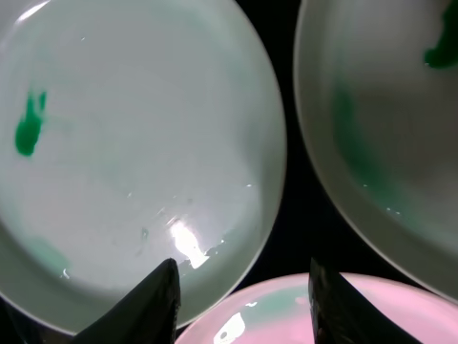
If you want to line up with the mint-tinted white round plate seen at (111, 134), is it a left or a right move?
Confirmed: left.
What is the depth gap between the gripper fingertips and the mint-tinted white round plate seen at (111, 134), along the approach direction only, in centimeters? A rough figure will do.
Around 8 centimeters to go.
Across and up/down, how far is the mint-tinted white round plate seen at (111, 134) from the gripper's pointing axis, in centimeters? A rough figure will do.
Go 7 centimeters left and 2 centimeters up.
